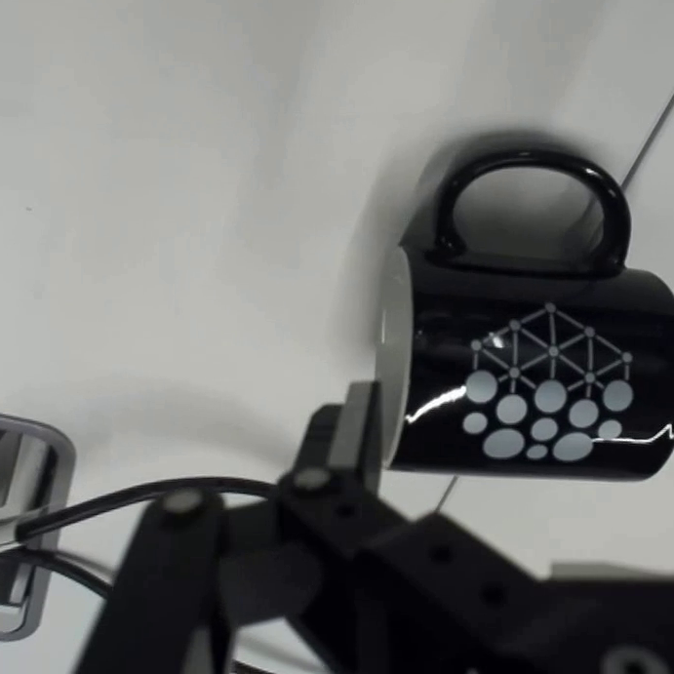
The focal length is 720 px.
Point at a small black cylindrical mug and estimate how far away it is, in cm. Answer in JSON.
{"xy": [533, 370], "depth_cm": 23.3}
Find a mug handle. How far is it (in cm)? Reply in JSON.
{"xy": [607, 257], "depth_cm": 27.2}
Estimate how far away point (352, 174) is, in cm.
27.6
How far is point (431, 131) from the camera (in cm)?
27.1
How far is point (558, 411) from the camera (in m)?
0.238
